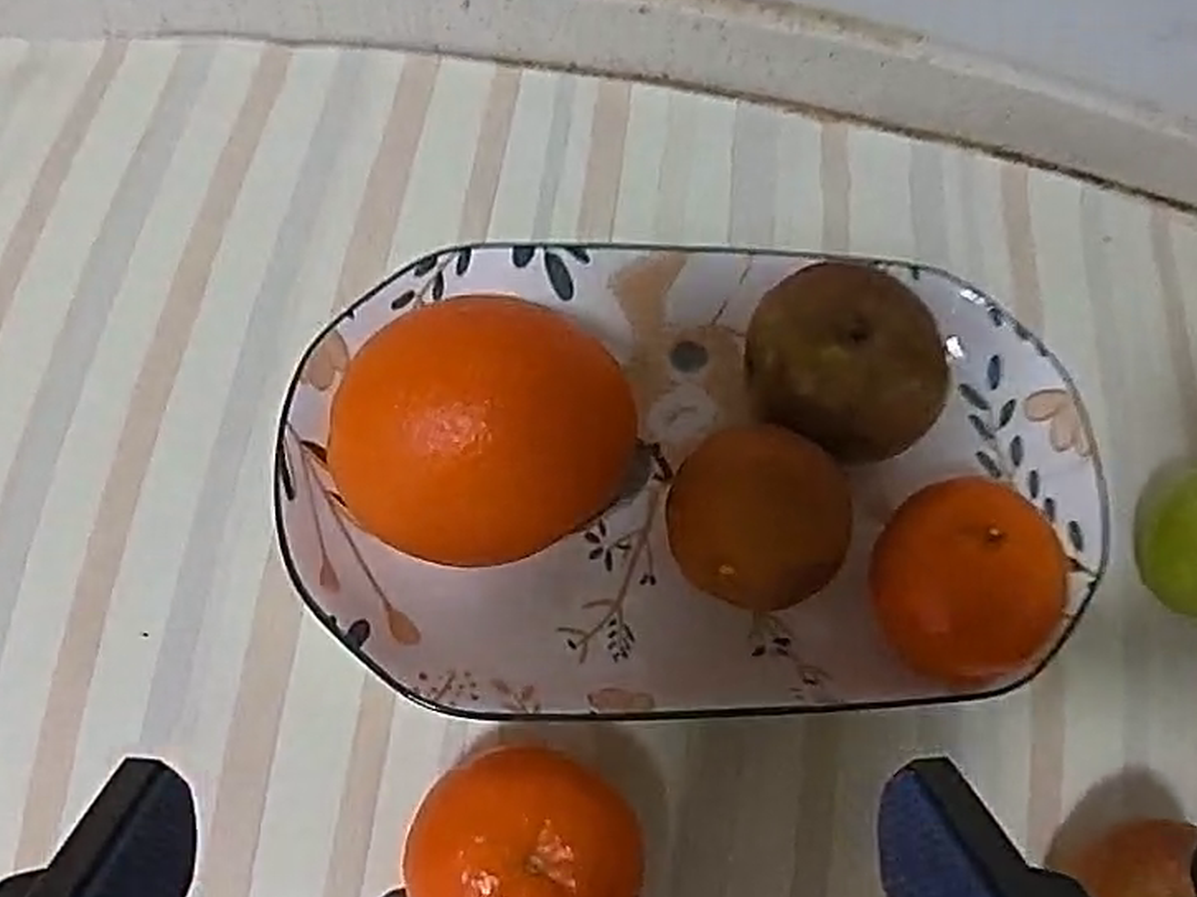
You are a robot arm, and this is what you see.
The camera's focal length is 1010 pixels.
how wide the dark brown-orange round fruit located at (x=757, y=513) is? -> It's about 5.3 cm across.
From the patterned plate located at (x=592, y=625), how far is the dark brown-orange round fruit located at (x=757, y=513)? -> approx 6.6 cm
